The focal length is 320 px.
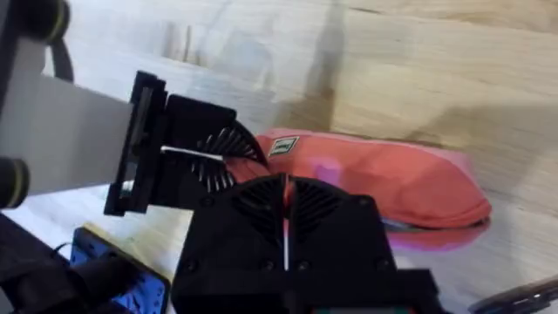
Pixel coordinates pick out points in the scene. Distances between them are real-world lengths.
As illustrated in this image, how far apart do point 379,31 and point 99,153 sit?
0.261 m

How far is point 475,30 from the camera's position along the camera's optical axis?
272 mm

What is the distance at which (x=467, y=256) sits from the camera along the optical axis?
0.930 feet

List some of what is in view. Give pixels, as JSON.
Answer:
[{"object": "bag", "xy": [384, 178]}]

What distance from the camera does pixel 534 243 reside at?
26.2 cm

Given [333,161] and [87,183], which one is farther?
[333,161]

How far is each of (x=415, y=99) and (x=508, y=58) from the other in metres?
0.077

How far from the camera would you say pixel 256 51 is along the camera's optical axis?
36.5 cm

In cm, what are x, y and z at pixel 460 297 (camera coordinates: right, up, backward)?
(16.0, -13.1, -28.7)

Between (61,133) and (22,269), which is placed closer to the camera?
(61,133)

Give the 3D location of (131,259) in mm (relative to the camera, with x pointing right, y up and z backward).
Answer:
(-220, -156, -462)

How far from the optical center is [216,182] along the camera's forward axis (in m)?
0.254

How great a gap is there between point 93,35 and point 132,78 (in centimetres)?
11.0

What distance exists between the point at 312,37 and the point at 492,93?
175mm

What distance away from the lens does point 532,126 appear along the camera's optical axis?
0.259 metres

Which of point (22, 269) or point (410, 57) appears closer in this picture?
point (410, 57)

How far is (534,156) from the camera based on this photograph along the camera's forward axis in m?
0.259

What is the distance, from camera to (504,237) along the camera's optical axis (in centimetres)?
27.1
